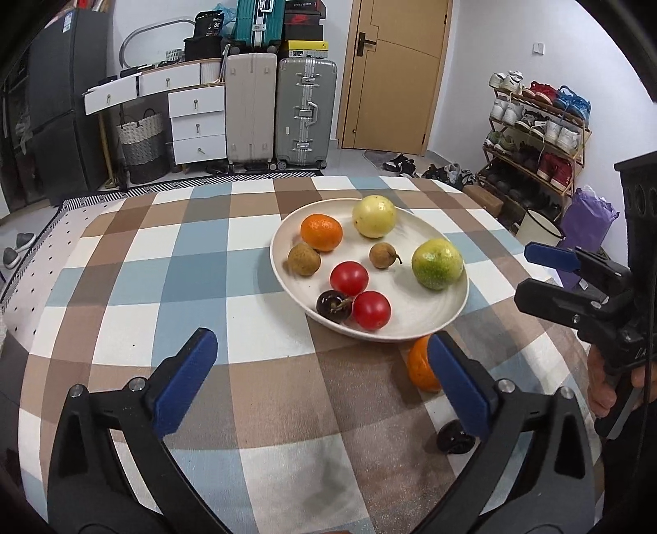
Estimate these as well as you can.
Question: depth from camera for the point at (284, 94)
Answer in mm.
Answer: 1358 millimetres

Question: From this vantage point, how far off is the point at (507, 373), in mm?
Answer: 201 millimetres

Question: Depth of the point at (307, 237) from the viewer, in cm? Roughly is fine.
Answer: 29 centimetres

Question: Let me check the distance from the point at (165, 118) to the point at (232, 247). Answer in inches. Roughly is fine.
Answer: 72 inches

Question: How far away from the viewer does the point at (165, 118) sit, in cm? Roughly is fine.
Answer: 141 centimetres

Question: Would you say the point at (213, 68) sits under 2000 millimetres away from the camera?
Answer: Yes

